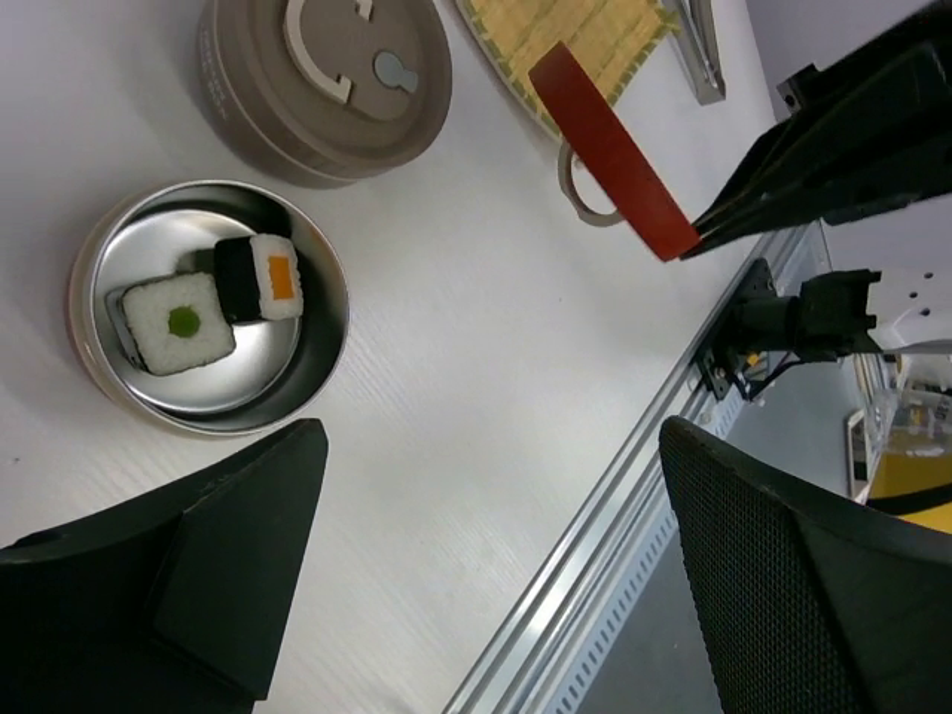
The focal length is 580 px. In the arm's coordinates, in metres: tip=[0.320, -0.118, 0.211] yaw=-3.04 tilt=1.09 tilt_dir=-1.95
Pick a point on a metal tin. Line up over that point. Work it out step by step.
Metal tin: at (164, 231)
Where the gripper would land: (253, 406)
Error right in the image ≈ -0.040 m
Error up in the image ≈ 0.081 m
Image right, in the arm's axes = (cos(yaw), sin(yaw)) = (cos(-3.04), sin(-3.04)) = (-0.995, -0.101)
Image up, in the arm's axes = (-sin(yaw), cos(yaw)) = (0.101, -0.995)
Move = error right * image right + error up * image up = -0.040 * (-0.995, -0.101) + 0.081 * (0.101, -0.995) = (0.048, -0.077) m
Target = tip + move = (0.320, -0.118) + (0.048, -0.077) = (0.368, -0.195) m
Length of the move = sqrt(0.048^2 + (-0.077)^2) = 0.091 m
Lined up before moving (within 0.02 m)? 0.091 >= 0.02, so no
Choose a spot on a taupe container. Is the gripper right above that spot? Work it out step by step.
Taupe container: at (302, 103)
Where the gripper would land: (253, 406)
Error right in the image ≈ 0.007 m
Error up in the image ≈ 0.139 m
Image right, in the arm's axes = (cos(yaw), sin(yaw)) = (cos(-3.04), sin(-3.04)) = (-0.995, -0.101)
Image up, in the arm's axes = (-sin(yaw), cos(yaw)) = (0.101, -0.995)
Move = error right * image right + error up * image up = 0.007 * (-0.995, -0.101) + 0.139 * (0.101, -0.995) = (0.007, -0.139) m
Target = tip + move = (0.320, -0.118) + (0.007, -0.139) = (0.327, -0.257) m
Length of the move = sqrt(0.007^2 + (-0.139)^2) = 0.139 m
Lined up (within 0.02 m)? 0.139 >= 0.02, so no
